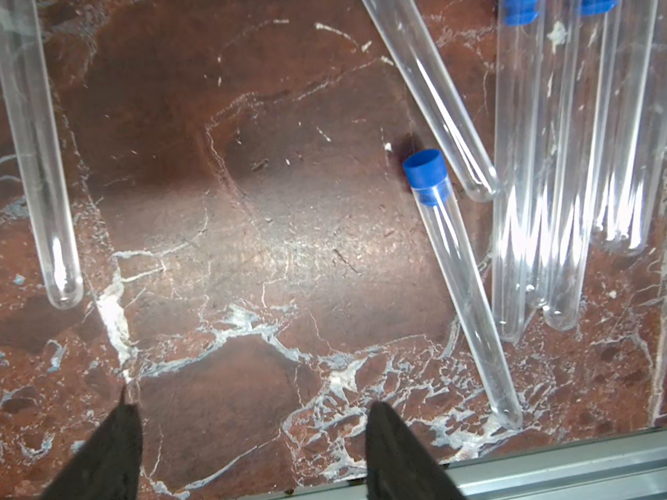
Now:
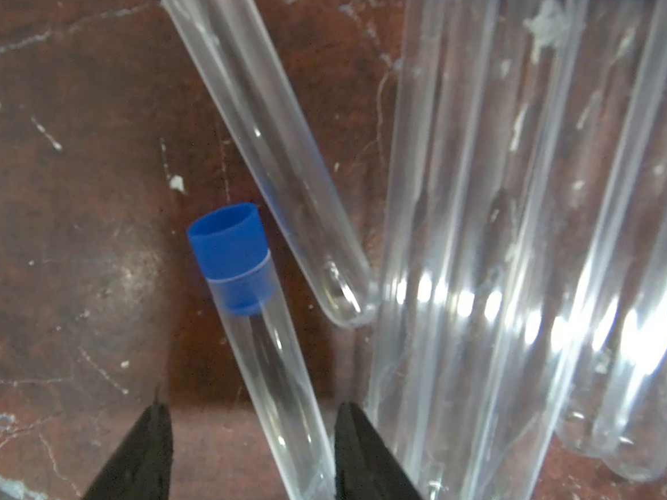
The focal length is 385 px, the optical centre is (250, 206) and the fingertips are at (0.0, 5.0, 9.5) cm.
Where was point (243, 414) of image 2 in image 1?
[424, 273]
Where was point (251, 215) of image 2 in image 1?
[438, 155]
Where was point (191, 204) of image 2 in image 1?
[396, 156]
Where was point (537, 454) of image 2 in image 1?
[581, 262]
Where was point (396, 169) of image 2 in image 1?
[499, 118]
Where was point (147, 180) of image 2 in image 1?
[373, 148]
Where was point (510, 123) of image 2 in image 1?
[546, 83]
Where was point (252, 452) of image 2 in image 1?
[428, 296]
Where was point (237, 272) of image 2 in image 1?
[431, 184]
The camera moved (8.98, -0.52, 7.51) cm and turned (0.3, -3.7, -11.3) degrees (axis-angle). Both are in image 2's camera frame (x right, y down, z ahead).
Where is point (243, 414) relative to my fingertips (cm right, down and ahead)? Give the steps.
In image 1: (424, 273)
Lens distortion: small
With the camera's turn undone = (424, 273) rotated by (-0.3, 3.7, 11.3) degrees = (437, 314)
Shift in x = 437 - 243 = 194 px
Pixels from centre = 437 - 250 = 187 px
Depth = (focal length × move right - pixels from centre × move ahead) / shift = (385 × 8.98 - 187 × 7.51) / 194 = (3457.3 - 1404.37) / 194 = 2052.93 / 194 = 10.6 cm
Right of the camera ≈ -0.2 cm
Down from the camera ≈ 5.4 cm
From the fingertips = (right, down, depth) - fingertips = (-0.2, 5.4, 10.6) - (0.0, 5.0, 9.5) = (-0.2, 0.4, 1.1) cm
Between the fingers? maybe
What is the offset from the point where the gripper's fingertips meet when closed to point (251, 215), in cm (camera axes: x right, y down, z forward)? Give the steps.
In image 1: (438, 155)
Lens distortion: small
With the camera's turn undone = (438, 155) rotated by (-0.3, 3.7, 11.3) degrees = (476, 197)
Shift in x = 476 - 251 = 225 px
Pixels from centre = 476 - 250 = 226 px
Depth = (focal length × move right - pixels from centre × move ahead) / shift = (385 × 8.98 - 226 × 7.51) / 225 = (3457.3 - 1697.26) / 225 = 1760.04 / 225 = 7.8 cm
Right of the camera = (x - centre x) × depth / focal length = (251 - 250) × 7.8 / 385 = 0.0 cm
Down from the camera = (y - centre y) × depth / focal length = (215 - 206) × 7.8 / 385 = 0.2 cm
From the fingertips = (right, down, depth) - fingertips = (0.0, 0.2, 7.8) - (0.0, 5.0, 9.5) = (0.0, -4.8, -1.7) cm
Between the fingers? no
